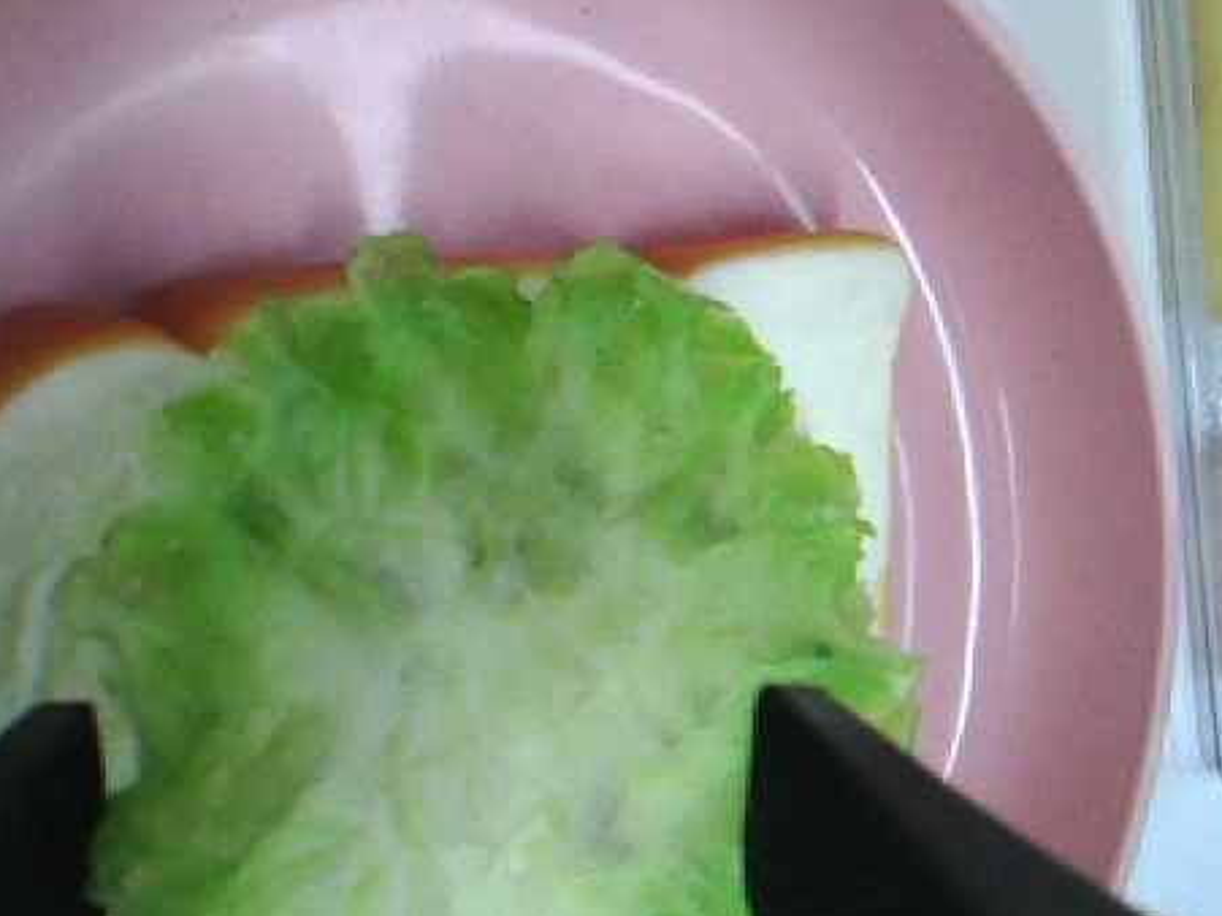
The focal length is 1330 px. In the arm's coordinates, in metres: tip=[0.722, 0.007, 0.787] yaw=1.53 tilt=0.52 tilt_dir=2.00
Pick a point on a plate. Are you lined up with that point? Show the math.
Plate: pixel (185, 60)
Where the gripper would land: (321, 713)
Error right in the image ≈ -0.006 m
Error up in the image ≈ 0.068 m
Image right, in the arm's axes = (cos(yaw), sin(yaw)) = (cos(1.53), sin(1.53)) = (0.041, 0.999)
Image up, in the arm's axes = (-sin(yaw), cos(yaw)) = (-0.999, 0.041)
Move = error right × image right + error up × image up = -0.006 × (0.041, 0.999) + 0.068 × (-0.999, 0.041) = (-0.068, -0.003) m
Goal = tip + move = (0.722, 0.007) + (-0.068, -0.003) = (0.654, 0.004) m
Distance to move = √((-0.068)² + (-0.003)²) = 0.068 m
Lined up (within 0.02 m)? 0.068 ≥ 0.02, so no
